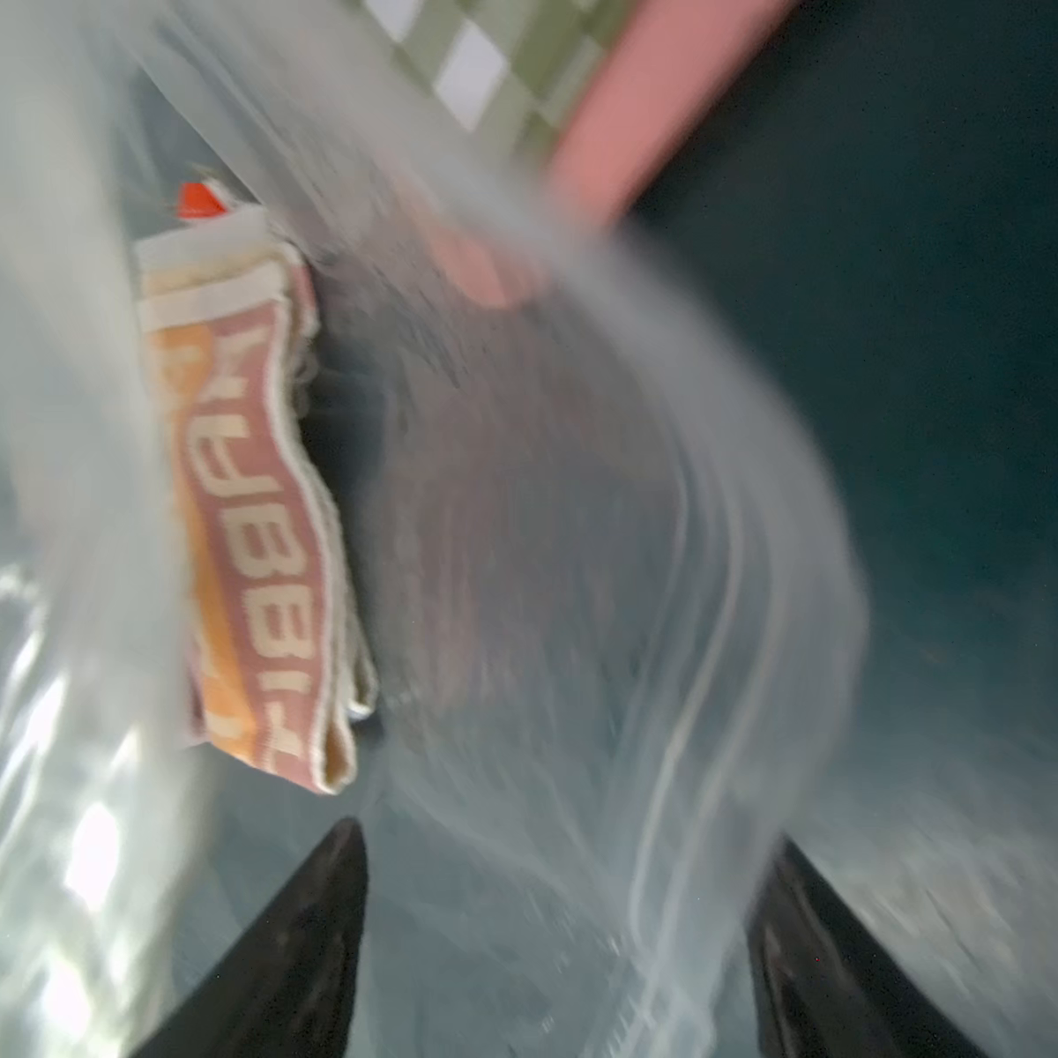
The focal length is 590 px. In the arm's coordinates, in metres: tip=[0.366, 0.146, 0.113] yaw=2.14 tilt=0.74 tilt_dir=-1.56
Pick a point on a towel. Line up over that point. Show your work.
Towel: pixel (264, 549)
Going straight down, the gripper lands at: (737, 684)
Gap right in the picture ≈ -0.200 m
Gap up in the picture ≈ 0.022 m
Picture right, in the arm's axes = (cos(yaw), sin(yaw)) = (cos(2.14), sin(2.14)) = (-0.539, 0.842)
Picture up, in the arm's axes = (-sin(yaw), cos(yaw)) = (-0.842, -0.539)
Move = gap right × picture right + gap up × picture up = -0.200 × (-0.539, 0.842) + 0.022 × (-0.842, -0.539) = (0.089, -0.180) m
Target = tip + move = (0.366, 0.146) + (0.089, -0.180) = (0.455, -0.034) m
Distance to move = √(0.089² + (-0.180)²) = 0.201 m
Lined up already (within 0.02 m)? 0.201 ≥ 0.02, so no
